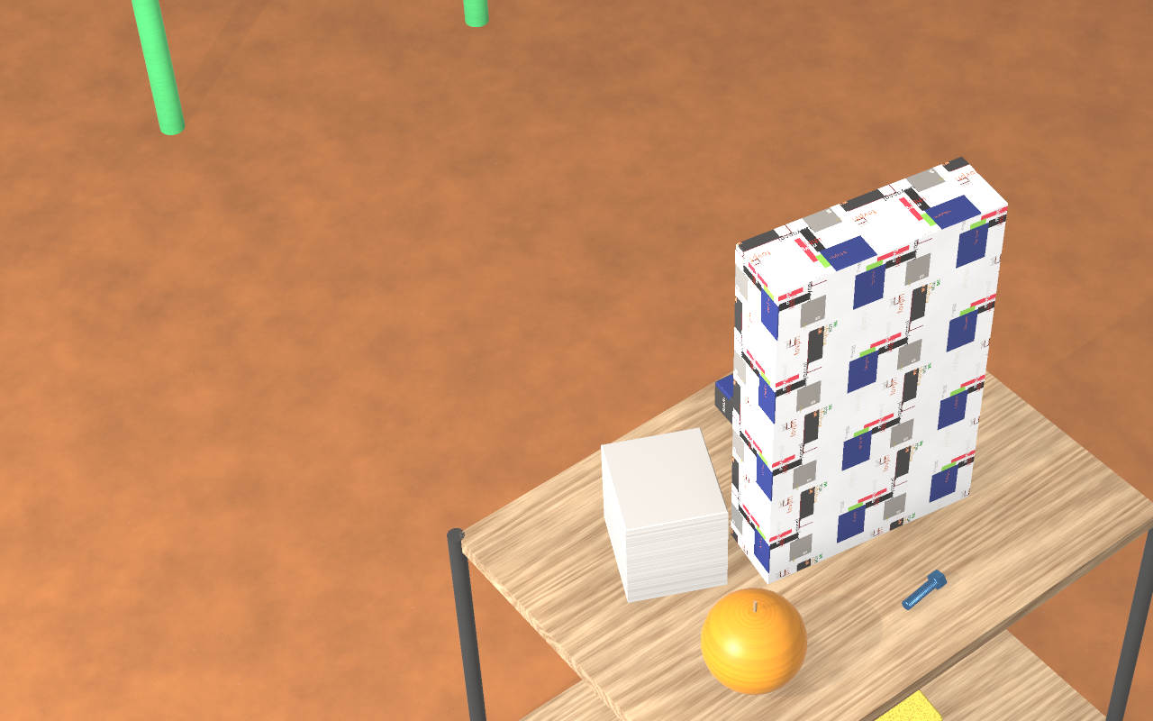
Input: How far into the scene is point 149,329, counting from the camera?
Output: 2.28 m, roughly.
Input: Point 987,651 vs the bolt seen at 925,588, which is nearer the lens?
Output: Closer: the bolt seen at 925,588
Input: Point 43,89: more than 4 m from the lens or not? (Y/N)
Output: N.
Input: Would you say point 195,664 is behind the box seen at 861,365, depth-wise, from the camera's view? (Y/N)
Output: Y.
Input: Compute the depth of point 512,258 in camera coordinates.
Output: Roughly 2.34 m from the viewpoint.
Input: Distance of point 968,588 from the lens?
Output: I'd estimate 1.65 m.
Input: How much distance separates the camera from point 1007,143?
Output: The depth is 2.43 m.
